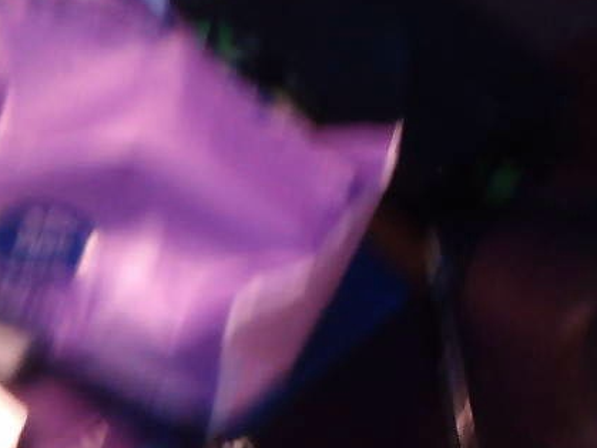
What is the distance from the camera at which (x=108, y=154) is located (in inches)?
6.85

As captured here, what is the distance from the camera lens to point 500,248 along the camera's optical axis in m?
0.306

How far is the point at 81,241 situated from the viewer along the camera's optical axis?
0.184 metres

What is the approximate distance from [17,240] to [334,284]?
9.1cm

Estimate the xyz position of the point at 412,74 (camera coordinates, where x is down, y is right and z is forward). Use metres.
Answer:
(-0.073, 0.056, 0.315)

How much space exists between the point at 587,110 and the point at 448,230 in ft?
0.485

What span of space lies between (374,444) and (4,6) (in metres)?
0.192

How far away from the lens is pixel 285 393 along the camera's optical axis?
24.1cm

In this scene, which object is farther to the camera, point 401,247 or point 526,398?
point 401,247

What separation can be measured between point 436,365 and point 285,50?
0.158m

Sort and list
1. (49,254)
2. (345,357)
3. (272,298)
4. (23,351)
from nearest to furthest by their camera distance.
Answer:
(272,298) < (49,254) < (23,351) < (345,357)

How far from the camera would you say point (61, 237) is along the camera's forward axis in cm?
18.4

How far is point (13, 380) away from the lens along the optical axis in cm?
21.5

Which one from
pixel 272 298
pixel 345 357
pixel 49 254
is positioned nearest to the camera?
pixel 272 298

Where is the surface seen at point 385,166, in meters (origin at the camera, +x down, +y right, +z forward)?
(-0.018, 0.027, 0.200)

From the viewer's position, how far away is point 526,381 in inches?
10.60

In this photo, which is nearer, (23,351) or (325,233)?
(325,233)

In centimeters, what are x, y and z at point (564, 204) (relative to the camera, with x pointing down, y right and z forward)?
(-1.0, 13.6, 33.2)

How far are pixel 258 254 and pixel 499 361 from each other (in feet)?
0.484

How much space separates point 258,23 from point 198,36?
34mm

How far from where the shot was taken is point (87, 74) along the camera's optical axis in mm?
183

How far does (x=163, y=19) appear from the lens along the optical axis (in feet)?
0.659
